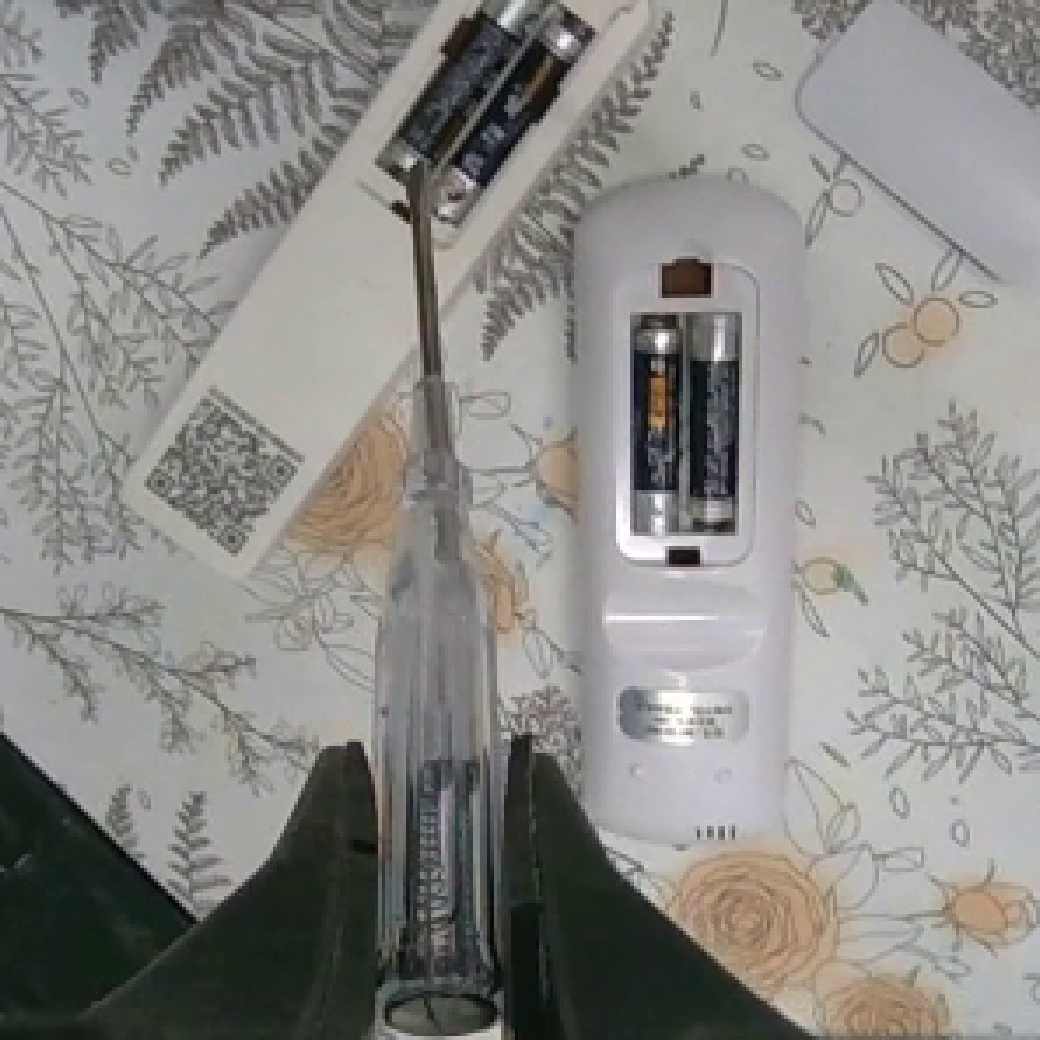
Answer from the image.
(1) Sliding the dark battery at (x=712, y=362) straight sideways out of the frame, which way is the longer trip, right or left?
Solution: left
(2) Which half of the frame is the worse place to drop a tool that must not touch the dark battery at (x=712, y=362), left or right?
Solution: right
